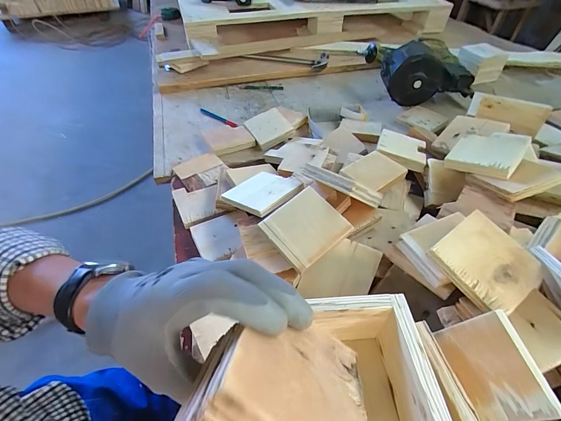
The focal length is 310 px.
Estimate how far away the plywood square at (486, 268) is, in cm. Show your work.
Opposite edges: (451, 230), (522, 301)
Real size ≈ 10.6 cm
Size in pixels = sqrt((522 - 451)^2 + (301 - 230)^2) = 100 px
Depth = focal length * real size / size in pixels = 310 * 10.6 / 100 = 32.9 cm
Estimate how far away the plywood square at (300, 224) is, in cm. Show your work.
Opposite edges: (280, 252), (335, 209)
Real size ≈ 9.0 cm
Size in pixels = sqrt((335 - 280)^2 + (252 - 209)^2) = 70 px
Depth = focal length * real size / size in pixels = 310 * 9.0 / 70 = 39.9 cm
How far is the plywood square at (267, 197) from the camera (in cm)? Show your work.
Opposite edges: (221, 198), (303, 185)
Real size ≈ 12.3 cm
Size in pixels = sqrt((303 - 221)^2 + (198 - 185)^2) = 83 px
Depth = focal length * real size / size in pixels = 310 * 12.3 / 83 = 45.9 cm
